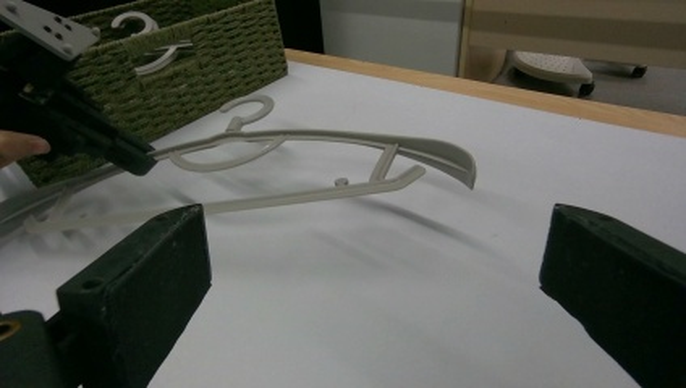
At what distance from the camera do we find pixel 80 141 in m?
0.29

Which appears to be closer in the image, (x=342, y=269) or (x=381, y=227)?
(x=342, y=269)

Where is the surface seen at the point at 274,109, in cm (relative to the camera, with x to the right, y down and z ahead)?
(-9.6, -11.8, 49.3)

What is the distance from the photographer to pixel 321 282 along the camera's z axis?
0.855 ft

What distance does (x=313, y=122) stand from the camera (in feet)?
1.49

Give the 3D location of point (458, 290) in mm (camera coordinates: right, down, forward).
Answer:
(81, 67, 243)

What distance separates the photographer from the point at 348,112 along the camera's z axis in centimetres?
46.1

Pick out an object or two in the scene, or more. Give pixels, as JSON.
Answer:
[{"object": "pale grey plastic hanger", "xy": [324, 134]}]

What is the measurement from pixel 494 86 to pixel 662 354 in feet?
1.61

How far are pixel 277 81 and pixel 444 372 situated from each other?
0.50 meters

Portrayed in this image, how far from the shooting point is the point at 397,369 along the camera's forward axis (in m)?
0.21

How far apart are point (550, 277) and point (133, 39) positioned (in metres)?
0.47

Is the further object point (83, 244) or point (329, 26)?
point (329, 26)

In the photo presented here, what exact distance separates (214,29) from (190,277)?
47.6 centimetres

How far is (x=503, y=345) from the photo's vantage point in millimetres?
210

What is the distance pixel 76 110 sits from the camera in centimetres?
30.5

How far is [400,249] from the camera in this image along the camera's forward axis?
27.6cm

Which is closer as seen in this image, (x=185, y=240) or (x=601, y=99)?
(x=185, y=240)
